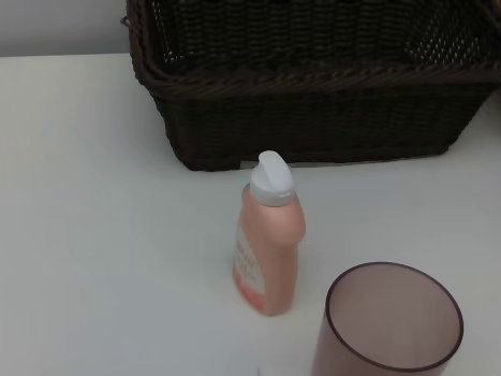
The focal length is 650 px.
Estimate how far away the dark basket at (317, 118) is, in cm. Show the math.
Real span ≈ 26.1 cm
Opposite edges: (144, 85), (500, 85)
Span in the image = 500 − 144 = 356 px
Depth = focal length × real span ÷ span in the image = 650 × 26.1 ÷ 356 = 47.7 cm
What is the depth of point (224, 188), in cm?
54.7
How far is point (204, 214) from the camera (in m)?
0.528
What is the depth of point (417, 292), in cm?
37.0
